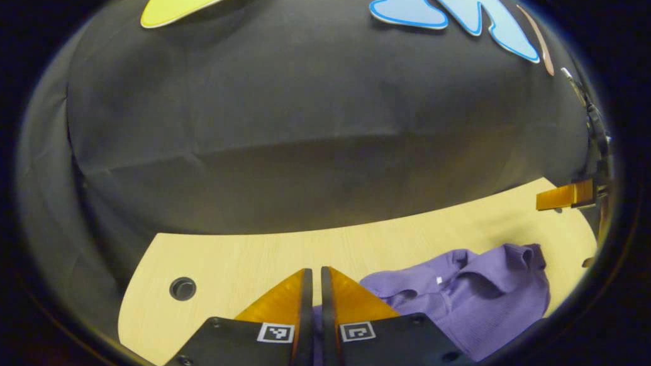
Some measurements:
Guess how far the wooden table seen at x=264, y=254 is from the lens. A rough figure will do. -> About 31 cm
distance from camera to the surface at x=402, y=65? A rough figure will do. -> About 21 cm
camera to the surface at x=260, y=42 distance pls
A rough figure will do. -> About 20 cm
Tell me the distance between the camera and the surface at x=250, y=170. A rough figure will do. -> About 30 cm
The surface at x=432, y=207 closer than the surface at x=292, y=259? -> No
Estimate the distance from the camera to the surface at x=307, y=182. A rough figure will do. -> About 31 cm
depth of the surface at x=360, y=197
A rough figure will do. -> About 33 cm
